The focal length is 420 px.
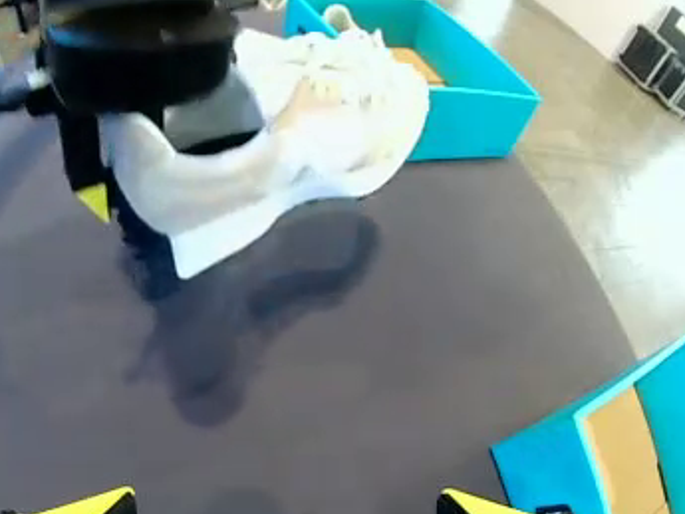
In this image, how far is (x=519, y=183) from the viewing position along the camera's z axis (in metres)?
0.670

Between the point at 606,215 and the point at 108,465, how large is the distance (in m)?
2.574

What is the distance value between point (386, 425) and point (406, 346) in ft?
0.306

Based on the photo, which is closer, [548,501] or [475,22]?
[548,501]

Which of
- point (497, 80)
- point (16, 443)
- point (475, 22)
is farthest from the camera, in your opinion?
point (475, 22)

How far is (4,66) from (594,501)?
4.099 ft

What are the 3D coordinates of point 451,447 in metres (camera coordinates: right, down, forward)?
(0.120, 0.193, 0.395)

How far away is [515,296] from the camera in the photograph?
52.7cm

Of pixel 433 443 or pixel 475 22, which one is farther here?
pixel 475 22

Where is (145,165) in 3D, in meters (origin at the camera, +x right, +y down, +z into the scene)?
(-0.107, -0.055, 0.213)

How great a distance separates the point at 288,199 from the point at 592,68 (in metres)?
4.944

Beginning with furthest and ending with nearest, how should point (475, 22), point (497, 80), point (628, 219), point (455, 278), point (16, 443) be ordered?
point (475, 22) > point (628, 219) > point (497, 80) > point (455, 278) > point (16, 443)

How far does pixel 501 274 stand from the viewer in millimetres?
542

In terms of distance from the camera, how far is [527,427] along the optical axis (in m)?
0.427

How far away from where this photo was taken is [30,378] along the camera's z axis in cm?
33.7

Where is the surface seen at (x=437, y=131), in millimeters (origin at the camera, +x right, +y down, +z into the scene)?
(141, -187, 586)

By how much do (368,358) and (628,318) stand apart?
1891 mm

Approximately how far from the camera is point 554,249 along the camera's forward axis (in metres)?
0.602

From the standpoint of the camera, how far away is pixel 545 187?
6.718ft

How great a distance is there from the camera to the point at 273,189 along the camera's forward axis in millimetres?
267

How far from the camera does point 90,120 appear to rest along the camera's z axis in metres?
0.184

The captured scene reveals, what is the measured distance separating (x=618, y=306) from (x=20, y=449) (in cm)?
221.4

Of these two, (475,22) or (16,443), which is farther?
(475,22)
